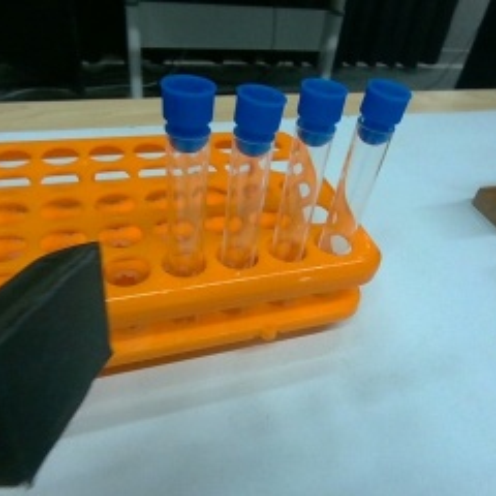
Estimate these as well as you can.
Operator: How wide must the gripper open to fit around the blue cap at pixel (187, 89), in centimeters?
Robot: roughly 1.4 cm
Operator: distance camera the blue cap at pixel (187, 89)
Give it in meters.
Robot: roughly 0.135 m
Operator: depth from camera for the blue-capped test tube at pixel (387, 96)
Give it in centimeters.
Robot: roughly 15.6 cm
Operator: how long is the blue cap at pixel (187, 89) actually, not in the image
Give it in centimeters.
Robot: roughly 2.3 cm
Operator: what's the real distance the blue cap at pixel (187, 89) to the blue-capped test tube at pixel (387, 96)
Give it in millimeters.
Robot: roughly 69 mm
